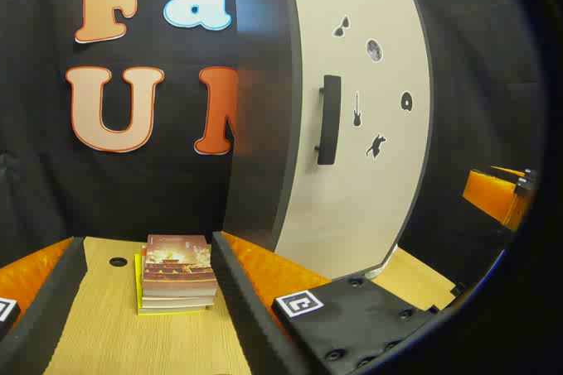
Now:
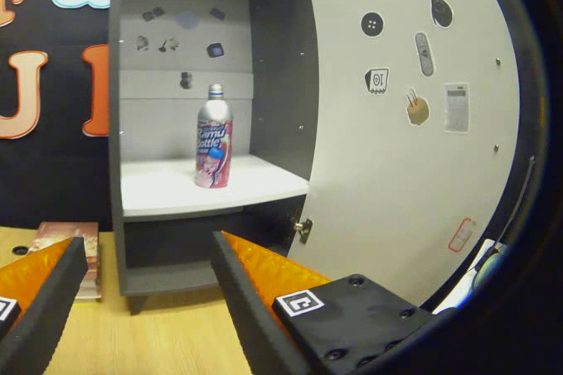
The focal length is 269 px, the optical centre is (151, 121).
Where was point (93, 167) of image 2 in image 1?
[207, 185]
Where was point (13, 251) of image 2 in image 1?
[110, 262]
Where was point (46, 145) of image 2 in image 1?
[156, 160]
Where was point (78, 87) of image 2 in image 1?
[192, 106]
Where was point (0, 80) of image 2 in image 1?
[111, 93]
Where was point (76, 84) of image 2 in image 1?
[191, 102]
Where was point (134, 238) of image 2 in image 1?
hidden
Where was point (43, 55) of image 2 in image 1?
[160, 72]
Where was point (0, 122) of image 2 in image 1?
[108, 135]
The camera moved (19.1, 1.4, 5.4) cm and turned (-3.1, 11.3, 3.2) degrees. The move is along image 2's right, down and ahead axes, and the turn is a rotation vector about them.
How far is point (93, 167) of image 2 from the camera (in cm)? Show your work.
Same point in image 1: (207, 185)
Lens distortion: too large to triangulate
Estimated depth ≈ 84.4 cm
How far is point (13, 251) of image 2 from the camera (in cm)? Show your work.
Same point in image 1: (110, 262)
Lens distortion: too large to triangulate
Estimated depth ≈ 67.0 cm
